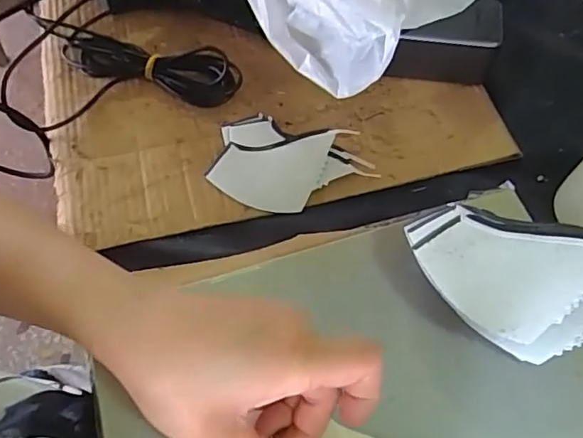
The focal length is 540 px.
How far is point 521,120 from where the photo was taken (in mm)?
457

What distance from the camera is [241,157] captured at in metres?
0.42

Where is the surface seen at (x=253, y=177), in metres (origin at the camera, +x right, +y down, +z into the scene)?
(-0.029, -0.032, 0.415)

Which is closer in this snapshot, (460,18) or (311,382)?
(311,382)

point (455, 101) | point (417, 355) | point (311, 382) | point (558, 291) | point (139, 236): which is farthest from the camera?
point (455, 101)

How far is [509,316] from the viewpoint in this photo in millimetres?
282

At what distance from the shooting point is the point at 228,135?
1.462 ft

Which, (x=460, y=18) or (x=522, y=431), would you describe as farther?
(x=460, y=18)

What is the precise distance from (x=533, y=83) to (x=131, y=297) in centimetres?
39.3

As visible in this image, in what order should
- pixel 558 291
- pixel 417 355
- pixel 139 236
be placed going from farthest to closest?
pixel 139 236
pixel 417 355
pixel 558 291

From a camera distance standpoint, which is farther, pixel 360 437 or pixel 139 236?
pixel 139 236

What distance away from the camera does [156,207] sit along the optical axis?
40.9 cm

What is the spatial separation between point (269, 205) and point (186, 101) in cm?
12.4

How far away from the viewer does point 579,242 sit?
0.945ft

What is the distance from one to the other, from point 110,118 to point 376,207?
227 mm

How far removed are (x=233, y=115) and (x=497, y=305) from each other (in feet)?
0.87

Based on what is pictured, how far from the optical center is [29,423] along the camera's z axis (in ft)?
1.24

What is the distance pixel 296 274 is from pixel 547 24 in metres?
0.37

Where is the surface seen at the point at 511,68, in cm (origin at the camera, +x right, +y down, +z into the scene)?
(19.6, -13.4, 47.3)

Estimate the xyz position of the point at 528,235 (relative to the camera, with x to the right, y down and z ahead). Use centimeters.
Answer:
(13.2, 0.9, 29.6)

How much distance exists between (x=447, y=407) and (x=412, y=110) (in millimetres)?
250

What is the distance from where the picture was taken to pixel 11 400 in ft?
1.27

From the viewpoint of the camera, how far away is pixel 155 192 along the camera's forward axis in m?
0.42
